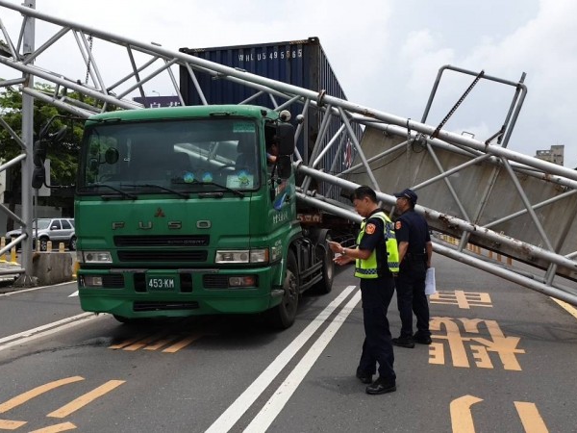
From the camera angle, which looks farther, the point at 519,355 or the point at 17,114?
the point at 17,114

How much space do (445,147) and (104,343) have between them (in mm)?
4995

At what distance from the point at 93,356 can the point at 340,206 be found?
4327 mm

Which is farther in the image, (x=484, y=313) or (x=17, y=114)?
(x=17, y=114)

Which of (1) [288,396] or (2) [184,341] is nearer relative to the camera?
(1) [288,396]

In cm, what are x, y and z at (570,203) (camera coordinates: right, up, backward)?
(353, 16, -746)

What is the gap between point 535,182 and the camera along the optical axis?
7.64 m

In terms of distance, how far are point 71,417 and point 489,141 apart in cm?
567

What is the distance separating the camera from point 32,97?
1079 centimetres

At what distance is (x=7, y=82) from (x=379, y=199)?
23.0 feet

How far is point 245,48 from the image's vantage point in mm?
10632

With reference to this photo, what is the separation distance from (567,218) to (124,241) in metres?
5.36

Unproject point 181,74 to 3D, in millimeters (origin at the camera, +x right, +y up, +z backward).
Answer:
(-1867, 2468, -10207)

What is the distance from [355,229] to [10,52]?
8.07m

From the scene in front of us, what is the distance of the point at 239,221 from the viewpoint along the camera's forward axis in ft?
19.9

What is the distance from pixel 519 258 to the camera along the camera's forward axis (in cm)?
757

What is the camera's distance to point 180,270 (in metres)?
6.18

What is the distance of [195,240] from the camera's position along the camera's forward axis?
6130mm

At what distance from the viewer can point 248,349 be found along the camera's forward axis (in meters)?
6.34

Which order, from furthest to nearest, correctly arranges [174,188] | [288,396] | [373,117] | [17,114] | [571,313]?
[17,114] > [571,313] > [373,117] > [174,188] > [288,396]

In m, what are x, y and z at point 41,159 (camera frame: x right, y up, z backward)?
(-3.01, 0.70, -7.12)

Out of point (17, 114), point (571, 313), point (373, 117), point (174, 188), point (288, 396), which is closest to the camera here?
point (288, 396)

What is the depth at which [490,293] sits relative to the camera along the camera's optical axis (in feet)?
37.3
